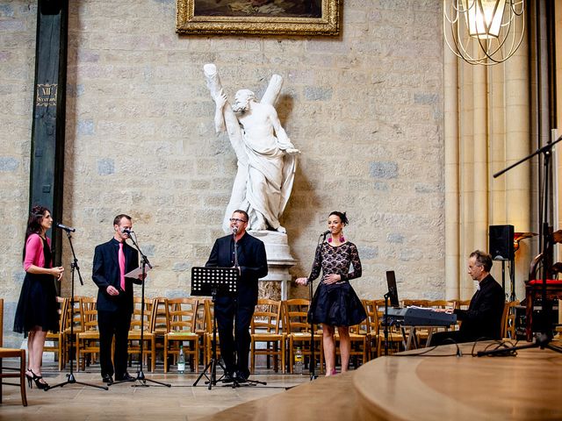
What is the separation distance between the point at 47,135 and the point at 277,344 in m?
3.82

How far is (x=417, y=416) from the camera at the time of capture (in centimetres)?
196

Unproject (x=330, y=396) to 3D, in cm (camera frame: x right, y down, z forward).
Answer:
(20, 76, 351)

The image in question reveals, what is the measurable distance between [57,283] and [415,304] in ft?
14.2

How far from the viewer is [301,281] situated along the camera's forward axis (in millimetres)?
7684

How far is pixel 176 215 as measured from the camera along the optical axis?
35.9ft

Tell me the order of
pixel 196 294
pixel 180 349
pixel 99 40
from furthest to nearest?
1. pixel 99 40
2. pixel 180 349
3. pixel 196 294

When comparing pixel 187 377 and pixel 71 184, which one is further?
pixel 71 184

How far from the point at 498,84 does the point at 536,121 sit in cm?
66

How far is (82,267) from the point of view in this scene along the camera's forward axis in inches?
425

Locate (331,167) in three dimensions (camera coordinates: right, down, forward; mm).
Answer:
(646, -556, 11094)

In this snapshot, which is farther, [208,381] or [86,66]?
[86,66]

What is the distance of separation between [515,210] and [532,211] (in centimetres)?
23

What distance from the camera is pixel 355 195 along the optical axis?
11086mm

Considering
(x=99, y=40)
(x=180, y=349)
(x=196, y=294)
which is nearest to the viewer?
(x=196, y=294)

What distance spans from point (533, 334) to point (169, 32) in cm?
600

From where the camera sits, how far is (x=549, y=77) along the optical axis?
10.8 metres

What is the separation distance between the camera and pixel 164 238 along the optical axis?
429 inches

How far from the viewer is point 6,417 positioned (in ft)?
18.8

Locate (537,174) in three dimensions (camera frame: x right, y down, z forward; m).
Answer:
(3.13, -0.44, 10.57)

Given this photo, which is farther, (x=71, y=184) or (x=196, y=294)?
(x=71, y=184)

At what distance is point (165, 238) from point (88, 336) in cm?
222

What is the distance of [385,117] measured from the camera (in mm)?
11164
